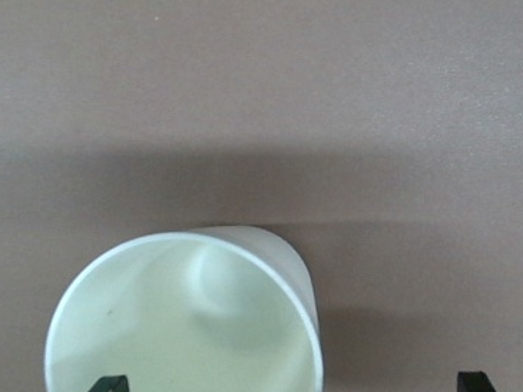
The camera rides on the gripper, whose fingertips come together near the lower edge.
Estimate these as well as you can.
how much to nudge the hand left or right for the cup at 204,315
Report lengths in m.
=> For the cup at 204,315: 0.040 m to the left.
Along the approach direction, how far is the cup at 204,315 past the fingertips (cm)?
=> About 6.3 cm along the axis.
